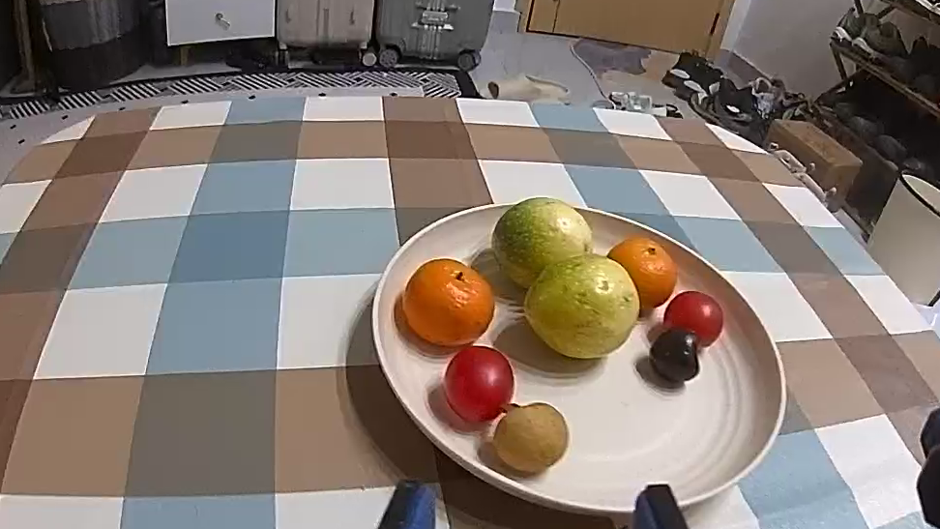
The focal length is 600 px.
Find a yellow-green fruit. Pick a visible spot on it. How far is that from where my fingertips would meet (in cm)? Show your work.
Where the fingertips would meet: pixel (534, 498), depth ~ 13.1 cm
Yellow-green fruit: pixel (531, 438), depth ~ 22.5 cm
Ahead = object depth - fingertip depth = 22.5 - 13.1 = 9.4 cm
Right of the fingertips ~ -0.1 cm
Down from the fingertips ~ 0.1 cm
Straight-line distance = sqrt(ahead**2 + right**2 + down**2) = sqrt(9.4**2 + (-0.1)**2 + 0.1**2) = 9.4 cm
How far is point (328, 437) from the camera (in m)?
0.238
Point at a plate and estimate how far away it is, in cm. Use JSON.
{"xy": [697, 438], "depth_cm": 27.1}
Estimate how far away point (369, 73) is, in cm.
169.0
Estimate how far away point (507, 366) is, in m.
0.250
